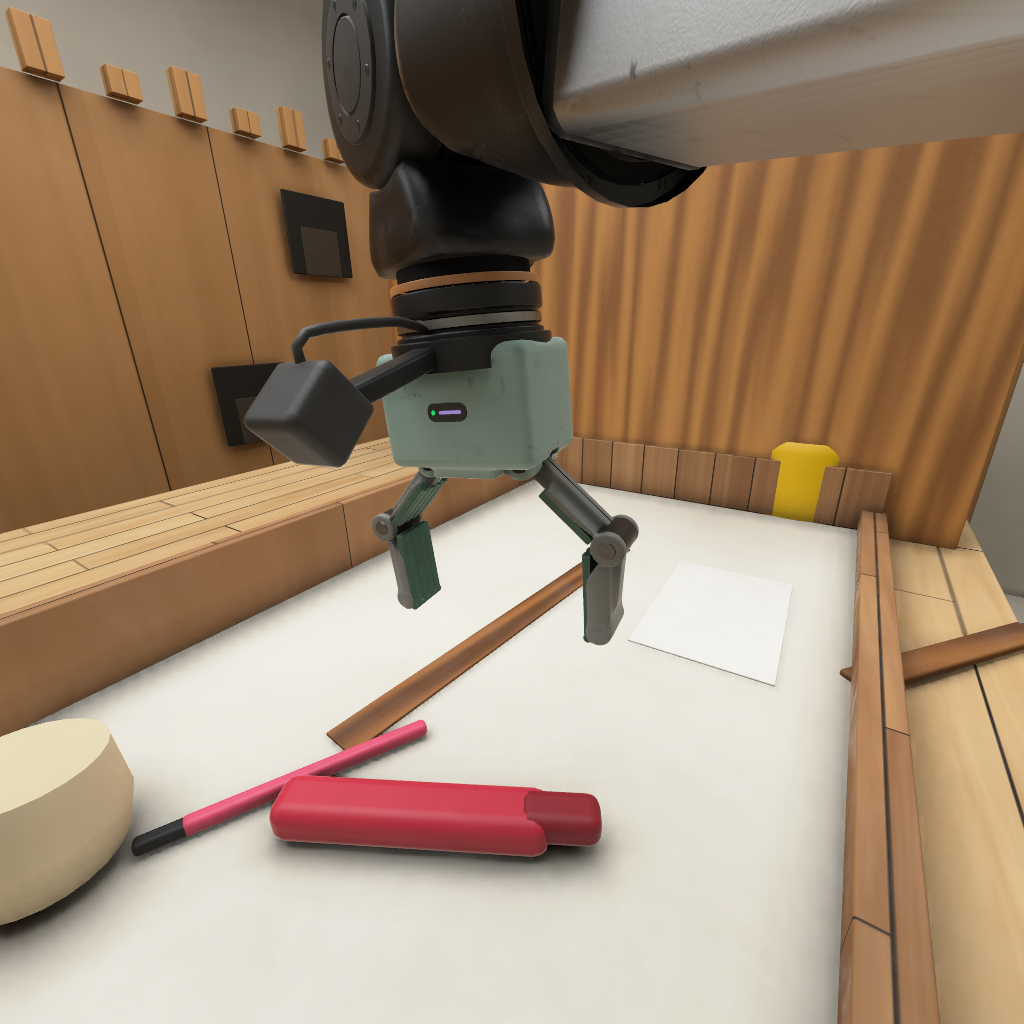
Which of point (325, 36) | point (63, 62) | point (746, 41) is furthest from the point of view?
point (63, 62)

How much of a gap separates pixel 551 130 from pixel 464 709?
1.256 feet

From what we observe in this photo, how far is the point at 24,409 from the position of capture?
1065 millimetres

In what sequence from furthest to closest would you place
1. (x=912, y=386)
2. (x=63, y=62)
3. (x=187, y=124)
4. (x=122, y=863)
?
(x=63, y=62) > (x=187, y=124) > (x=912, y=386) > (x=122, y=863)

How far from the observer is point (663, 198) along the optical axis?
14.2 cm

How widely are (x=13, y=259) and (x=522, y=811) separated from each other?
1.440m

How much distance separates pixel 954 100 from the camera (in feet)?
0.252

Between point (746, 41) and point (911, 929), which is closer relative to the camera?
point (746, 41)

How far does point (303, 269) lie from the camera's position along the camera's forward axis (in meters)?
1.499

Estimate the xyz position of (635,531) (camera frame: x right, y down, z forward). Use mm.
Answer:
(55, 9, 218)

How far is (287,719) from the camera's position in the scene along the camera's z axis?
39.5cm

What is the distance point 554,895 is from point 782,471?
2.242ft

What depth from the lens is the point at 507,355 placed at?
0.182m

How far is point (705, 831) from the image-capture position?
0.988 ft

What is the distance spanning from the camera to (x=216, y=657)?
47.2 centimetres

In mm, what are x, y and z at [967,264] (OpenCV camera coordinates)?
(542, -294, 585)

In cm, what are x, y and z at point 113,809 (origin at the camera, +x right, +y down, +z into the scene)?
(-22.7, 16.9, 28.0)

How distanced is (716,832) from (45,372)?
4.858 ft

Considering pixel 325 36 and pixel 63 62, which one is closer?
pixel 325 36

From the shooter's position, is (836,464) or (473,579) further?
(836,464)

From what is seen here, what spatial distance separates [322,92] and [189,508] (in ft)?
6.913

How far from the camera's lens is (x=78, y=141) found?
1.059m

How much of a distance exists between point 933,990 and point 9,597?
893mm
